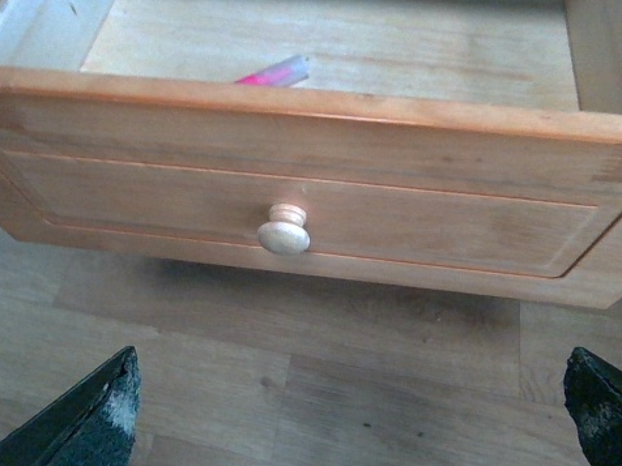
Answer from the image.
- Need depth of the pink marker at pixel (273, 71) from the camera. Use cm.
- 35.2 cm
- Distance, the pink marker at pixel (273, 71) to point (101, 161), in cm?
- 15.7 cm
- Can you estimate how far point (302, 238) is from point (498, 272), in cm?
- 11.0 cm
